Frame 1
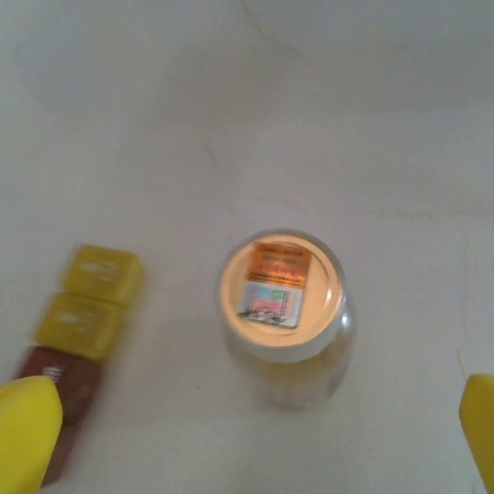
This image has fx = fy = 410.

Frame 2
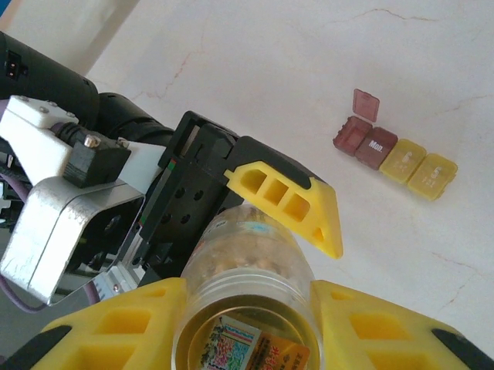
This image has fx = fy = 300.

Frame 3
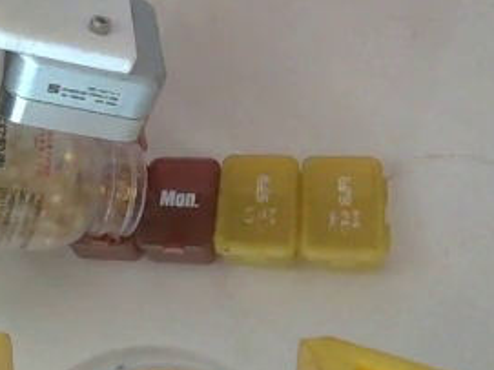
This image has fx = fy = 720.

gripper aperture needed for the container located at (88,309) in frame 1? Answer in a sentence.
The span of the container located at (88,309) in frame 1 from edge to edge is 2.8cm.

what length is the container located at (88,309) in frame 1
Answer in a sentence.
Judging from the image, the container located at (88,309) in frame 1 is about 4.0cm long.

